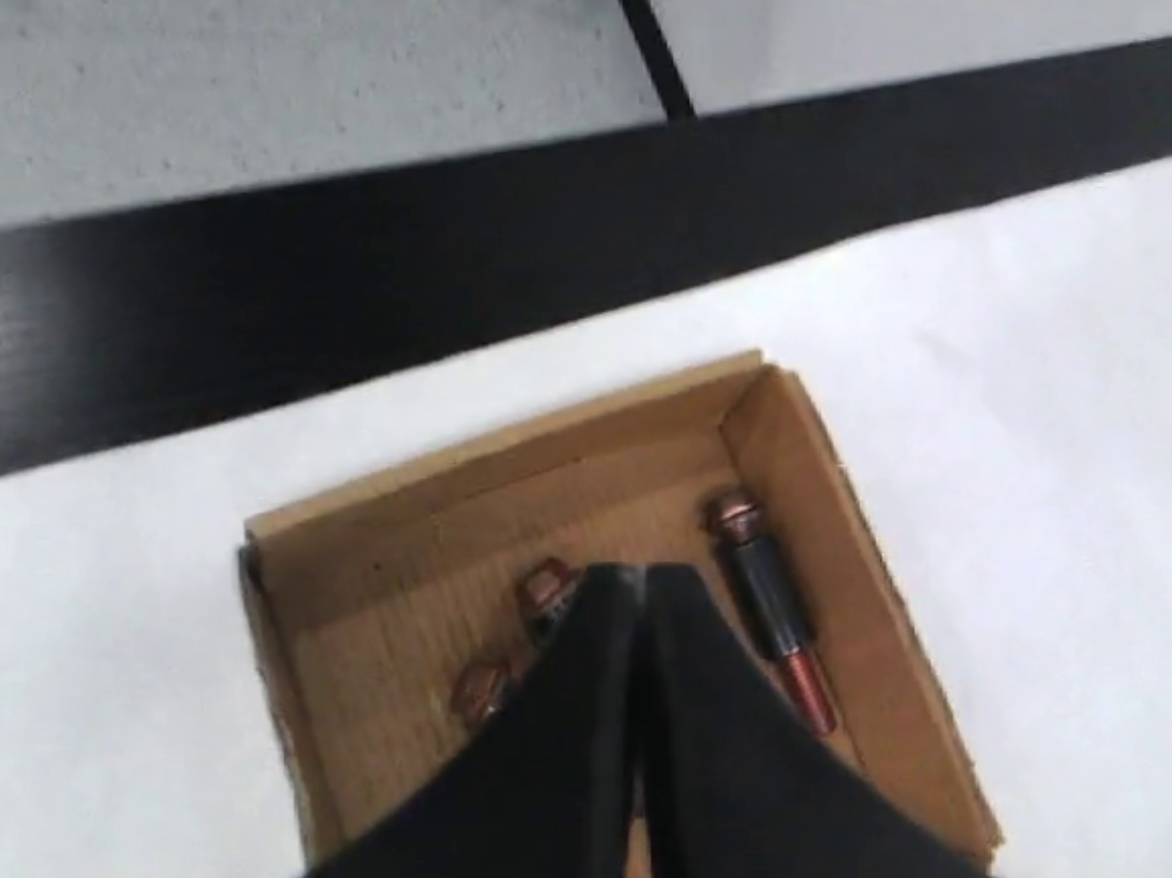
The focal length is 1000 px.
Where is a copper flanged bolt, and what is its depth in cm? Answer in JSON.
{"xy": [548, 587], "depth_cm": 29.4}
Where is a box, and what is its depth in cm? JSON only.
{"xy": [378, 580], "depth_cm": 28.6}
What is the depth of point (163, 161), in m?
1.06
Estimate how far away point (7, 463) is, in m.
0.27
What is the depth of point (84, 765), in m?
0.25
